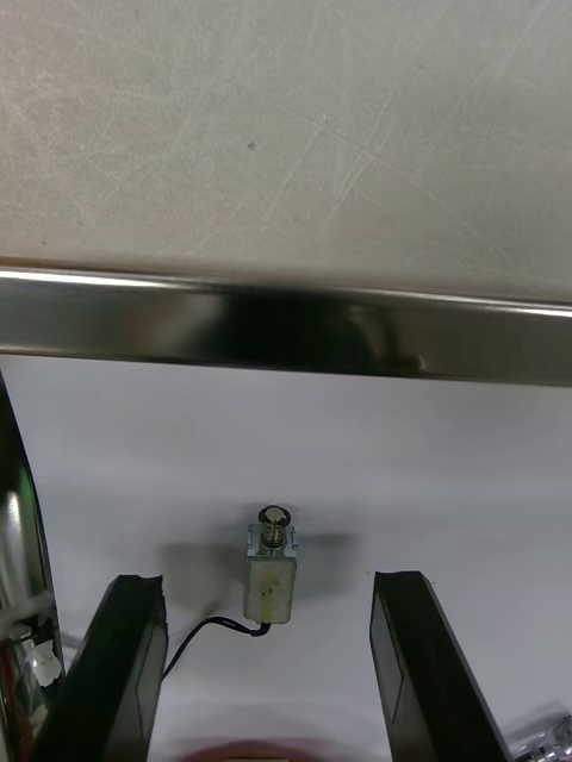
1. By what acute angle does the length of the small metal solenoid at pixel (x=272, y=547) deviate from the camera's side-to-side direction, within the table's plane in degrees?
86 degrees.
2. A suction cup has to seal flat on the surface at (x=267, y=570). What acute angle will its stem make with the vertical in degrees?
4 degrees.
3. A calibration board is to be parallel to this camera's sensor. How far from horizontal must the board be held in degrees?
23 degrees.
